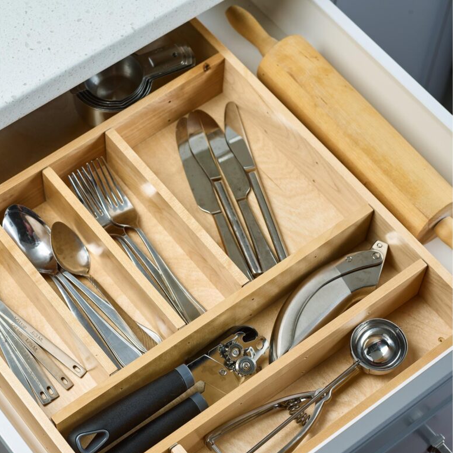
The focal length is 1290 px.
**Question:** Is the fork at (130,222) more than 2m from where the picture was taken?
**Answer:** no

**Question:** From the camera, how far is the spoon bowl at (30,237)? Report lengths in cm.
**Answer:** 124.7cm

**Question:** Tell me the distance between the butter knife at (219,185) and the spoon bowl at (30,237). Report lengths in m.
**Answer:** 0.196m

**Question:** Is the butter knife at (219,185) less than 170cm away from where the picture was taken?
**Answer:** yes

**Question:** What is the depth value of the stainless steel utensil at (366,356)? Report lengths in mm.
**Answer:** 1191mm

